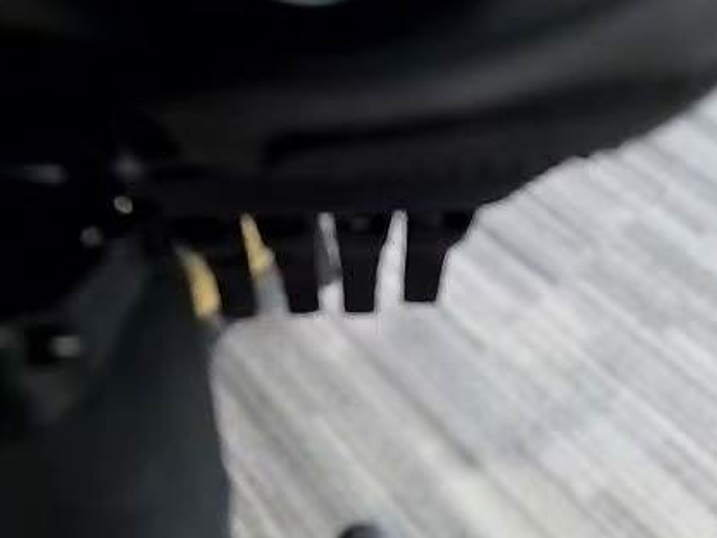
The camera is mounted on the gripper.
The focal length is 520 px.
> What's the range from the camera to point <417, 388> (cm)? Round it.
58 cm
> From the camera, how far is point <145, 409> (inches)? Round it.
3 in
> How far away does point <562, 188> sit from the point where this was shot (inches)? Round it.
27 in
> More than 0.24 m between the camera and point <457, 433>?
yes
